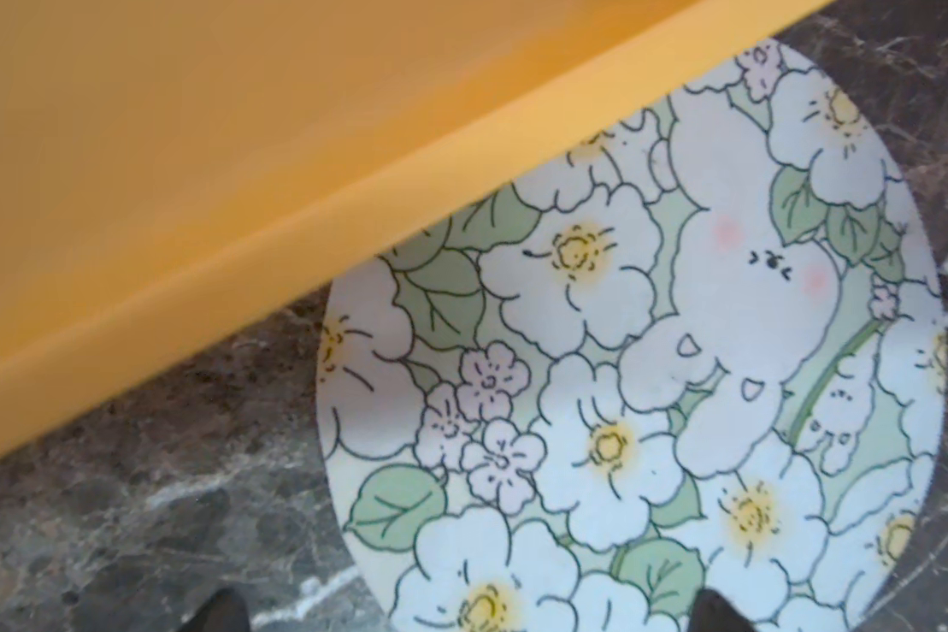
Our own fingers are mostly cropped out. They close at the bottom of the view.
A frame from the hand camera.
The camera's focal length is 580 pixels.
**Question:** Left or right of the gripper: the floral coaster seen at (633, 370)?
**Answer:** right

